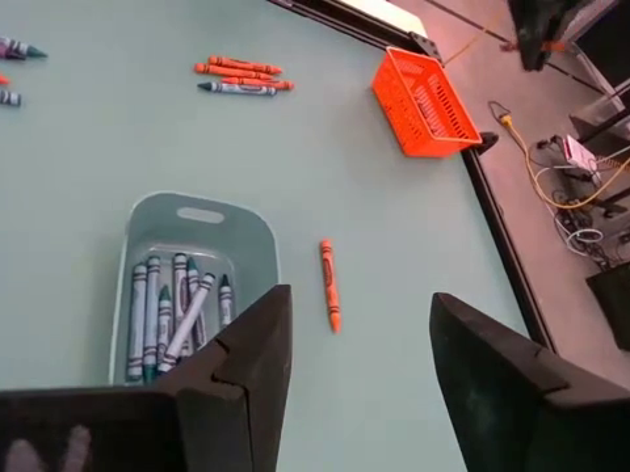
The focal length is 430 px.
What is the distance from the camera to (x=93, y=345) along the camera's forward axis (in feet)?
0.919

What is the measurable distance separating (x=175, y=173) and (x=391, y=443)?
295mm

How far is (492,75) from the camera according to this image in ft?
9.857

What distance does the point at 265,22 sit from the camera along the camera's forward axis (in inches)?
21.42

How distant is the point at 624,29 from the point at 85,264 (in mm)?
4578

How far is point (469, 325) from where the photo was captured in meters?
0.084

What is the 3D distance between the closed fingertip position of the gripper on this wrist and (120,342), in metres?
0.230

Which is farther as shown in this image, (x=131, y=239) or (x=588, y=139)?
(x=588, y=139)

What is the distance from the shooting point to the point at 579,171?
109.61 inches

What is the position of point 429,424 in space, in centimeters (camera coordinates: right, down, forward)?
(10.5, 17.1, 38.3)

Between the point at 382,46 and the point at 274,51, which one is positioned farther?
the point at 382,46

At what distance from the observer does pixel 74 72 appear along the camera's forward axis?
1.197ft

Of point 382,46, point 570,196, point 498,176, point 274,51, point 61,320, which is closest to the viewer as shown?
point 61,320

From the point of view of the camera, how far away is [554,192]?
2.721 metres

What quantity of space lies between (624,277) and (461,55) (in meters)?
1.718

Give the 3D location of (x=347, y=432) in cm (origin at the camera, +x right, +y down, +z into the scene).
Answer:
(2.6, 15.7, 33.9)

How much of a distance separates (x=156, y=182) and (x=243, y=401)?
32.9cm

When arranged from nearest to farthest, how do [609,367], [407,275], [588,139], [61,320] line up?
[61,320] < [407,275] < [609,367] < [588,139]

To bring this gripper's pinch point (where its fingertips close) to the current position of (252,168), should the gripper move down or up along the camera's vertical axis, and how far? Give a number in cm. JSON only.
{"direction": "up", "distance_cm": 8.5}

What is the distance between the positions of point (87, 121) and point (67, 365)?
0.644 feet

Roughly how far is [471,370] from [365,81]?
0.577 meters

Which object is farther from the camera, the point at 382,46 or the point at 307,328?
the point at 382,46

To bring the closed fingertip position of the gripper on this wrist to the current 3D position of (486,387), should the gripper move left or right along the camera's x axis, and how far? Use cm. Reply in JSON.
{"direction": "right", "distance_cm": 1.8}

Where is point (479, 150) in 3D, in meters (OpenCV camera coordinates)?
(0.264, -0.138, 0.675)

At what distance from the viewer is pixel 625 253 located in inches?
99.76

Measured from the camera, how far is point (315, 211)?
0.438 metres

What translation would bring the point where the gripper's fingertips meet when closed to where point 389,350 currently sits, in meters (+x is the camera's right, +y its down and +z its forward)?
(0.056, 0.089, 0.291)
